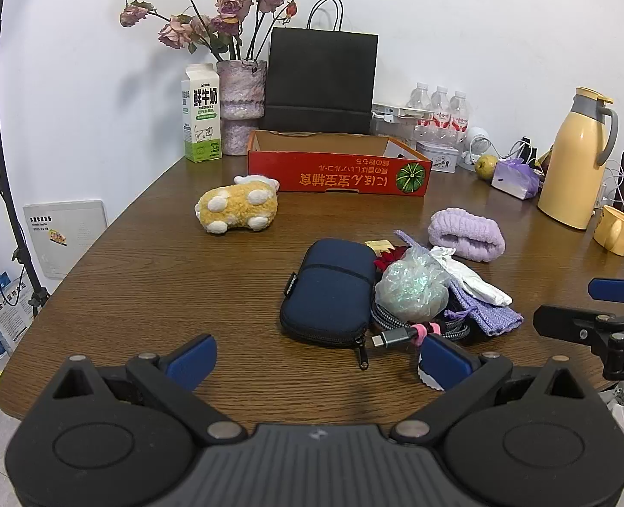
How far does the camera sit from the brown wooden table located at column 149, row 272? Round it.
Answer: 13 inches
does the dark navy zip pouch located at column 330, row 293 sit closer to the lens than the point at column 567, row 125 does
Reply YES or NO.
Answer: YES
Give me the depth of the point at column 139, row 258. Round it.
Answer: 13 inches
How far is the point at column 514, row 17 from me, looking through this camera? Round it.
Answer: 25 inches
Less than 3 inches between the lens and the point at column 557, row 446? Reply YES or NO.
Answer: YES
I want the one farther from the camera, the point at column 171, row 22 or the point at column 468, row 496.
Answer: the point at column 171, row 22
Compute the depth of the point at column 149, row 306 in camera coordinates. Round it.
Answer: 11 inches
